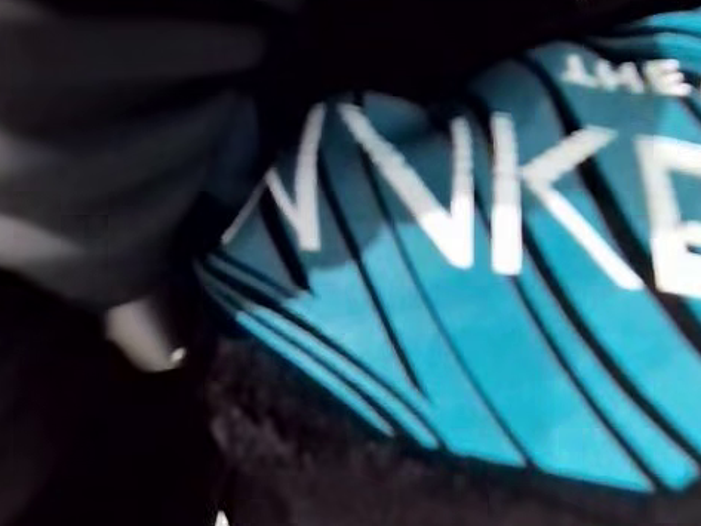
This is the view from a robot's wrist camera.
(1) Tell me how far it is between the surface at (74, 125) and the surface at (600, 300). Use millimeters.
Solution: 94 millimeters
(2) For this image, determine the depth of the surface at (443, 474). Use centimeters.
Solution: 8.0 centimeters
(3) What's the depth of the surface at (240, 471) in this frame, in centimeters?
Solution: 9.6 centimeters
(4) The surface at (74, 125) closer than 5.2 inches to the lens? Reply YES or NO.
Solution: YES
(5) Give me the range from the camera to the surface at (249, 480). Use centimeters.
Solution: 9.6 centimeters
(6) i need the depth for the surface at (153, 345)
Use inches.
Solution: 3.6 inches
